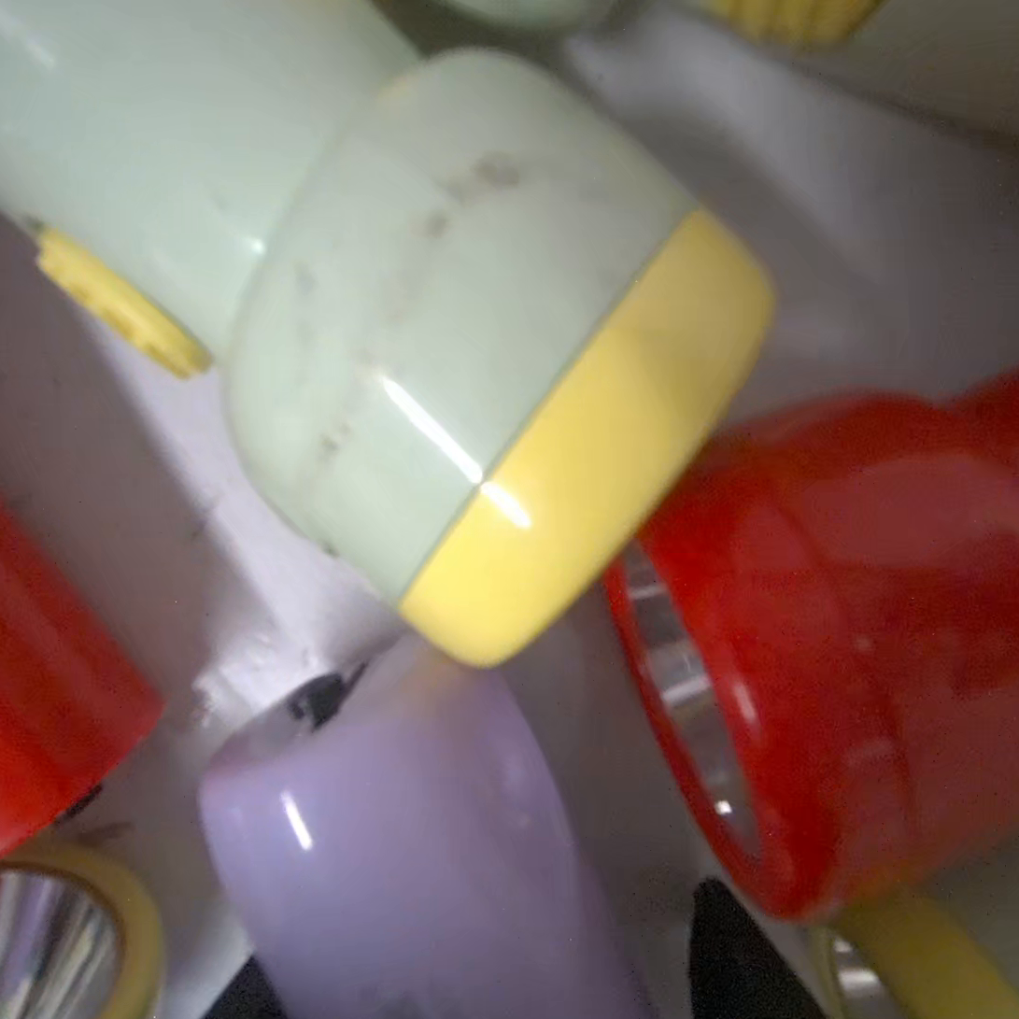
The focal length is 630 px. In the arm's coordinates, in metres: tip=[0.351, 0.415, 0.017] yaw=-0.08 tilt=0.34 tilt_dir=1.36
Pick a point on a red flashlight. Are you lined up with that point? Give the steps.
Red flashlight: pixel (908, 589)
Going straight down, the gripper lands at: (516, 899)
Gap right in the picture ≈ 0.029 m
Gap up in the picture ≈ 0.053 m
Picture right, in the arm's axes = (cos(yaw), sin(yaw)) = (cos(-0.08), sin(-0.08)) = (0.997, -0.080)
Picture up, in the arm's axes = (-sin(yaw), cos(yaw)) = (0.080, 0.997)
Move = gap right · picture right + gap up · picture up = 0.029 · (0.997, -0.080) + 0.053 · (0.080, 0.997) = (0.033, 0.051) m
New position = tip + move = (0.351, 0.415) + (0.033, 0.051) = (0.384, 0.466) m
Length of the move = √(0.033² + 0.051²) = 0.061 m
Lined up (within 0.02 m)? 0.061 ≥ 0.02, so no
